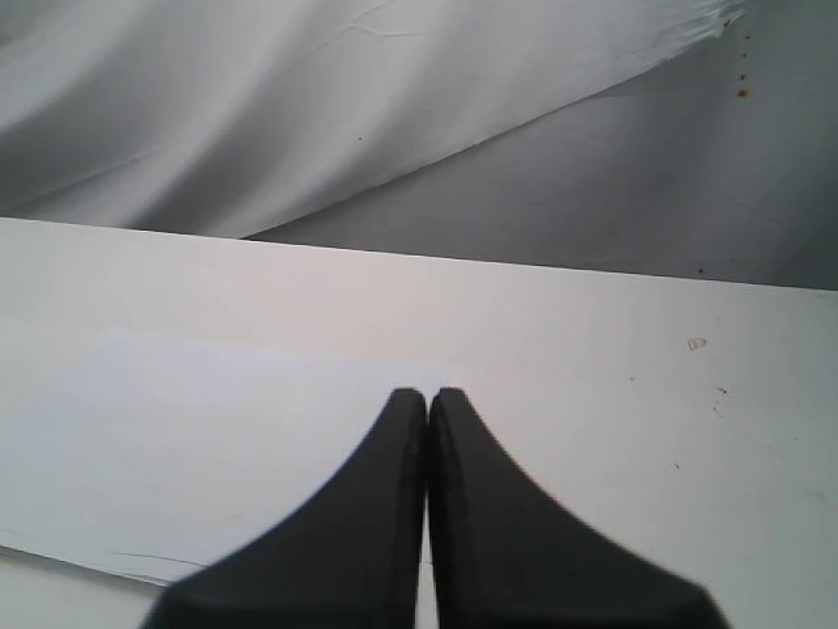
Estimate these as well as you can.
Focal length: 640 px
How far must you still advance to be level with the paper at pixel x=170, y=448? I need it in mm. No need to be exact. Digits only.
Answer:
274
Horizontal alignment with the paper at pixel x=170, y=448 requires moving which way, left or right?
Answer:
left
